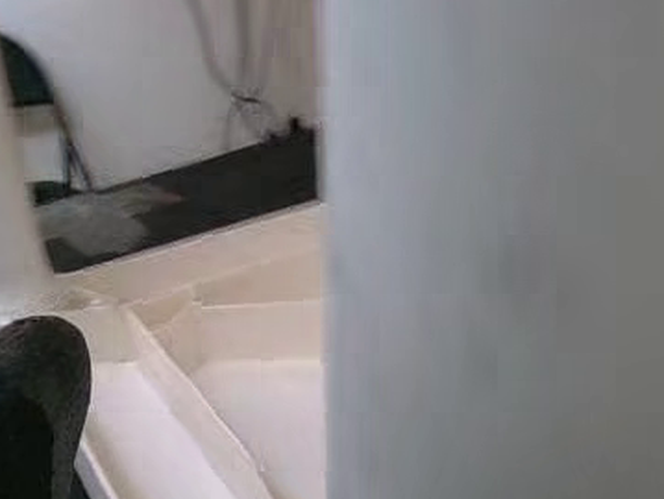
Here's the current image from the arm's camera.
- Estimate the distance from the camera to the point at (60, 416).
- 3 inches
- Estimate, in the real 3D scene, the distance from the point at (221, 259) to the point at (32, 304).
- 6 inches
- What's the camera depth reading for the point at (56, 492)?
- 3 inches
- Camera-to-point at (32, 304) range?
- 11 inches
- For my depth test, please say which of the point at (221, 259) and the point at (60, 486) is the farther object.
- the point at (221, 259)
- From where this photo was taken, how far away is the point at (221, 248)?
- 16 inches
